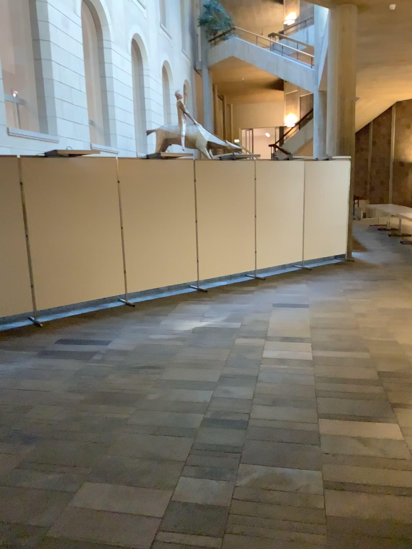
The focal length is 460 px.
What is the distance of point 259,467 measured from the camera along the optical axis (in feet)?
8.31

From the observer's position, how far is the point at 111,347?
4488 mm

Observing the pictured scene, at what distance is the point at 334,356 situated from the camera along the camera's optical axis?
4.11 m

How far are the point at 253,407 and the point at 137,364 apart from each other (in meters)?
1.27

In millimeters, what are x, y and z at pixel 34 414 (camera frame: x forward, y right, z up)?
(3205, -1201, -1024)

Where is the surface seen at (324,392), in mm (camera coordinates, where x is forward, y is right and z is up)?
(3402, 888, -926)

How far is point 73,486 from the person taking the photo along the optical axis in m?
2.41

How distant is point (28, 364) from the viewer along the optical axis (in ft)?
13.4

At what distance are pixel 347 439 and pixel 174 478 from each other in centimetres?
109

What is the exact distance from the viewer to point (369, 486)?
234 cm

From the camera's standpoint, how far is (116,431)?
295cm

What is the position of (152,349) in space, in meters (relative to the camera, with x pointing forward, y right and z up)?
(4.42, -0.51, -0.79)

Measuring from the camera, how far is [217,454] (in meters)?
2.67

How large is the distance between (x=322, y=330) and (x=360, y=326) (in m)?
0.46

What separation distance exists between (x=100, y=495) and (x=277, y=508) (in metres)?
0.89

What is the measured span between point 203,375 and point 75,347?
1459mm

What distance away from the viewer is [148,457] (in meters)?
2.66
